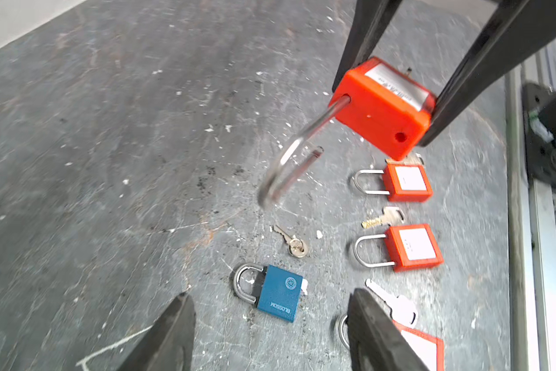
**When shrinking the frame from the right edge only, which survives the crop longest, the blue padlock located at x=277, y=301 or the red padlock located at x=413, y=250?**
The blue padlock

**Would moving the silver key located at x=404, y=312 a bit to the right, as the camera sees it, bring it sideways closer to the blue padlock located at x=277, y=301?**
No

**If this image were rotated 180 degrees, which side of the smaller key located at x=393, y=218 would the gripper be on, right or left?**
Right

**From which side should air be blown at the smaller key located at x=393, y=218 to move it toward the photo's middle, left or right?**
Right

